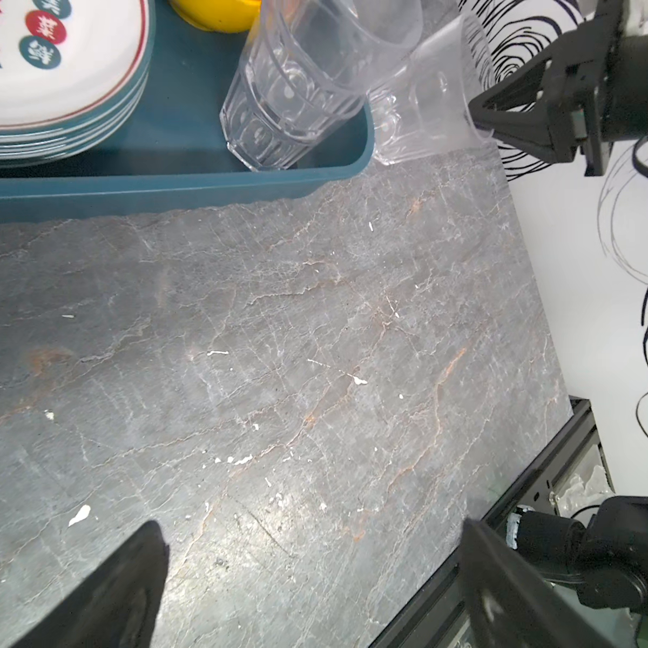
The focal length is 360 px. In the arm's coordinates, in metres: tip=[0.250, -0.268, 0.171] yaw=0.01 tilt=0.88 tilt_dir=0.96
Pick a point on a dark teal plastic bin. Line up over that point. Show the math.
Dark teal plastic bin: at (164, 165)
Going straight down, the gripper lands at: (158, 469)
Error right in the picture ≈ -0.012 m
Error up in the picture ≈ 0.191 m
Picture right, in the arm's axes = (cos(yaw), sin(yaw)) = (cos(0.01), sin(0.01)) = (1.000, 0.010)
Picture up, in the arm's axes = (-sin(yaw), cos(yaw)) = (-0.010, 1.000)
Move = error right · picture right + error up · picture up = -0.012 · (1.000, 0.010) + 0.191 · (-0.010, 1.000) = (-0.014, 0.191) m
Goal = tip + move = (0.250, -0.268) + (-0.014, 0.191) = (0.236, -0.077) m
Length of the move = √((-0.014)² + 0.191²) = 0.192 m
Lined up to begin with (within 0.02 m)? 0.192 ≥ 0.02, so no
